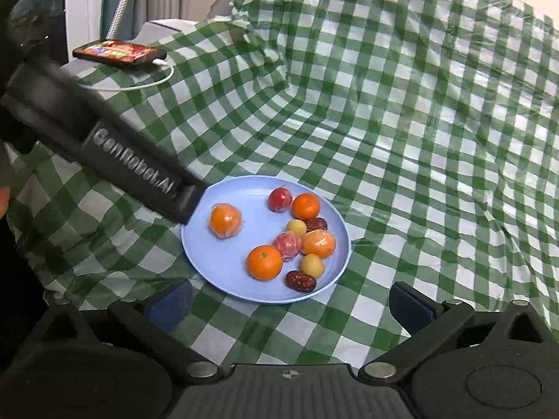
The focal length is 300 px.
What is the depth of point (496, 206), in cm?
48.8
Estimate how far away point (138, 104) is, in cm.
34.8
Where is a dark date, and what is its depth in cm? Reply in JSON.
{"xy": [297, 280], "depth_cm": 30.8}
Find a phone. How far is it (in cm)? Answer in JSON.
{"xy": [122, 54], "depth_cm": 34.4}
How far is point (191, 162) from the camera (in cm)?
43.3
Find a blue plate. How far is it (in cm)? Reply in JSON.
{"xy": [218, 260], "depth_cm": 32.6}
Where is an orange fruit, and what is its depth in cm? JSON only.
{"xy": [264, 260], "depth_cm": 30.6}
